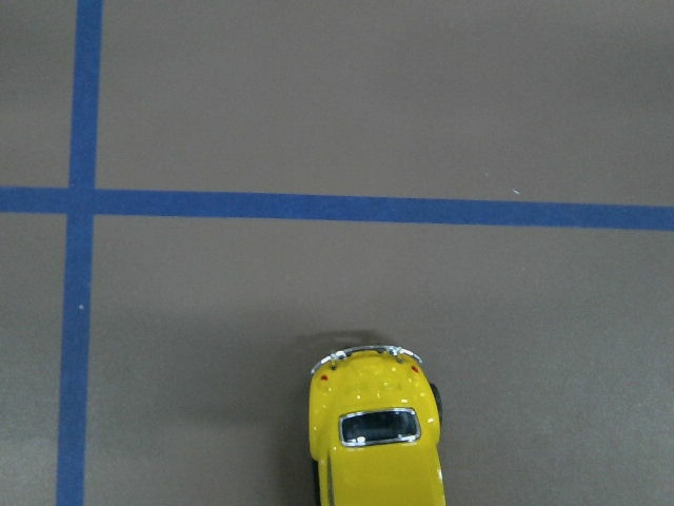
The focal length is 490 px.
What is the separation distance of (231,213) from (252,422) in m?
0.083

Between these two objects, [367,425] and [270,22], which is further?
[270,22]

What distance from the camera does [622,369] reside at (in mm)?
199

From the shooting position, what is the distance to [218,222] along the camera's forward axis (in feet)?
0.639

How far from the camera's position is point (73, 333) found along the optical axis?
190 mm

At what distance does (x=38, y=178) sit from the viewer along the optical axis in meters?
0.193

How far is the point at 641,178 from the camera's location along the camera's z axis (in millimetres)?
204

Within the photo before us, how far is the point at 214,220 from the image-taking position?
19.5 centimetres

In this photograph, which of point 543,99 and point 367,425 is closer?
point 367,425

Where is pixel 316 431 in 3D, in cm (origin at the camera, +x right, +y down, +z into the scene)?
(-0.7, 6.0, 16.2)

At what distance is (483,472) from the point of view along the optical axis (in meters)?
0.194

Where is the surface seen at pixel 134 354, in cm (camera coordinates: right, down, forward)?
(-8.0, 4.1, 19.1)

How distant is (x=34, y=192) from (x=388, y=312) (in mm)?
149

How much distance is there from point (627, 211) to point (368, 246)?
0.110m

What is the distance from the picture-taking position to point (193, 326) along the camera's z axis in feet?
0.630

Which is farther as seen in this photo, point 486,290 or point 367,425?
point 486,290

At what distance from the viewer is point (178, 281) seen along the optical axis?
193 millimetres

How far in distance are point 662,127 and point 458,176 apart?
0.300 ft

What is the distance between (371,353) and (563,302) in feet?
0.280

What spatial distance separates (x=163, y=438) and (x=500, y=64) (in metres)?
0.204

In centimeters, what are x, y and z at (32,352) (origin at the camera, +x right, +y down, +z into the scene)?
(-11.9, 4.0, 18.9)
